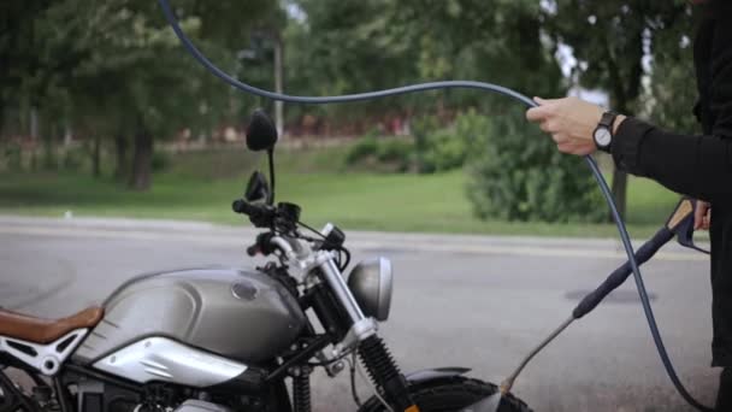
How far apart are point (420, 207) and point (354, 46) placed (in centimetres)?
2276

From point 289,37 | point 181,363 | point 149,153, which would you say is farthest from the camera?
point 289,37

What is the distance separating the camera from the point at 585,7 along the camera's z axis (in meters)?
12.5

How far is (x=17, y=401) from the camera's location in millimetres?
2539

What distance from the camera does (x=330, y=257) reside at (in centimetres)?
248

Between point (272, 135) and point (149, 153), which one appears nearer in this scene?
point (272, 135)

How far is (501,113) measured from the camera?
16172 mm

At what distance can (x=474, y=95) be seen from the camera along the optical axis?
107 ft

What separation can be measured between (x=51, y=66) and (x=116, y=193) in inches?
351

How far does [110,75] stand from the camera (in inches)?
916

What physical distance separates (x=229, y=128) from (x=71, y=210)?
3090 cm

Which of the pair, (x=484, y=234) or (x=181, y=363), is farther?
(x=484, y=234)

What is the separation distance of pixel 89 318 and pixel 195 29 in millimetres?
21207

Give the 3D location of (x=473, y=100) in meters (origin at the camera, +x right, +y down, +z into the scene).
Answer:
(4.26, -4.16, 38.31)

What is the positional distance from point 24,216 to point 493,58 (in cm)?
818

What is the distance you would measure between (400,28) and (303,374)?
1341 cm

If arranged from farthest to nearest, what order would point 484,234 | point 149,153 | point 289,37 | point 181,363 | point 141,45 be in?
point 289,37, point 149,153, point 141,45, point 484,234, point 181,363

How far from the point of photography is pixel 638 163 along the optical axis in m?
1.94

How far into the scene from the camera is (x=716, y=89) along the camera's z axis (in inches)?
72.8

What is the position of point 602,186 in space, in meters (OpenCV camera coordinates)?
(0.57, -0.05, 2.36)

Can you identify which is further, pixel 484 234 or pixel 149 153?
pixel 149 153

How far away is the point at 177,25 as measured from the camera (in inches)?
93.2

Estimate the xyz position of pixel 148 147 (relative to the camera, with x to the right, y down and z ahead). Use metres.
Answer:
(-7.40, -1.99, 33.00)
